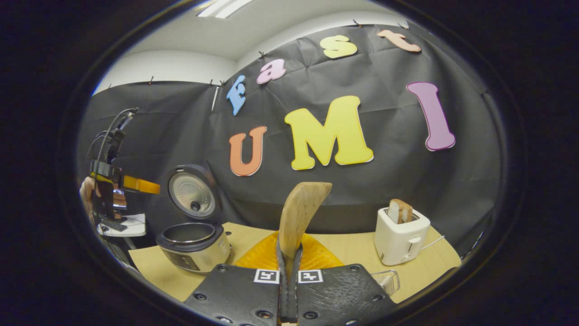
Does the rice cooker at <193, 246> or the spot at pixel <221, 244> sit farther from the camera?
spot at pixel <221, 244>
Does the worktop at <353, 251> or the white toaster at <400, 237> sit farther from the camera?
worktop
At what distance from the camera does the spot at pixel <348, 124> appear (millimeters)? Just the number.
518
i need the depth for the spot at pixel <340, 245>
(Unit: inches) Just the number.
19.3
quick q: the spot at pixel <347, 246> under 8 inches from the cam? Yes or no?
no
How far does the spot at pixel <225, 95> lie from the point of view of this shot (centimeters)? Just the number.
100.9
